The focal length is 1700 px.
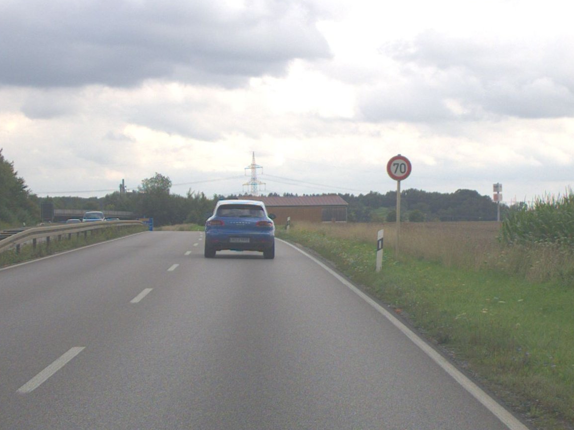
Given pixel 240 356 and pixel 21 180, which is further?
pixel 21 180

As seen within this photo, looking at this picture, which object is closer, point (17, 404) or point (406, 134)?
point (17, 404)

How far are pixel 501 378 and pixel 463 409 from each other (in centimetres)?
253

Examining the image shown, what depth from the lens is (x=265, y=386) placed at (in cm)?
1402

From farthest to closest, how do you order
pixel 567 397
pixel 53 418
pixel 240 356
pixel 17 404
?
pixel 240 356
pixel 567 397
pixel 17 404
pixel 53 418

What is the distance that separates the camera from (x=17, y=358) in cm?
1635

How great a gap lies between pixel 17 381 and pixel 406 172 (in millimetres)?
27745

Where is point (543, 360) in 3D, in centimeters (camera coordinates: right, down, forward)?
(247, 139, 1630)

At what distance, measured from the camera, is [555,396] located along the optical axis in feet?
44.3

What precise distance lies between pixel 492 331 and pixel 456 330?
68cm

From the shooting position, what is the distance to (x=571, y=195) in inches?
1509

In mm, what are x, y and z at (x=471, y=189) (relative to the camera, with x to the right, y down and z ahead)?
(4494, -626, 41316)

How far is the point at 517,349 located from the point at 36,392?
19.8 ft

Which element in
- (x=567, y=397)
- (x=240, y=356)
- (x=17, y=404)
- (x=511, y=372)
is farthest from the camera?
(x=240, y=356)

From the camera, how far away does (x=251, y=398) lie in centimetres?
1328

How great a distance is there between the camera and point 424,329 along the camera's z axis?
20.5m

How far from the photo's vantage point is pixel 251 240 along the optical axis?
44.9 m

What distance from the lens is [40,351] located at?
17086 mm

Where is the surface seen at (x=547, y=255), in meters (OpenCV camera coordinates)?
(5.44, 0.83, 35.51)

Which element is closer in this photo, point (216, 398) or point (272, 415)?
point (272, 415)

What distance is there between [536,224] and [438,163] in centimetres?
311

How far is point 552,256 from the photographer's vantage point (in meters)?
34.9

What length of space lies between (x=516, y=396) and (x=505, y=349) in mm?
3736
